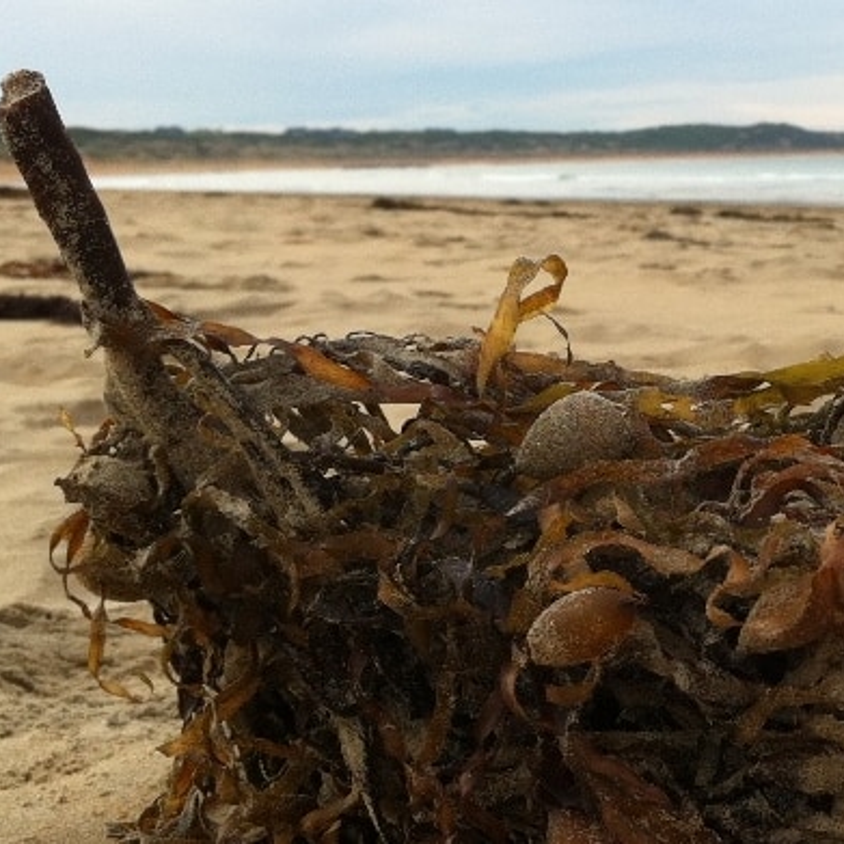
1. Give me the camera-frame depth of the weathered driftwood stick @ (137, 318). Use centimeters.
The weathered driftwood stick @ (137, 318) has a depth from the camera of 62.8 centimeters.
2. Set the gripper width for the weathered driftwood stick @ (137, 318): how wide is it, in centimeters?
The span of the weathered driftwood stick @ (137, 318) from edge to edge is 1.9 centimeters.
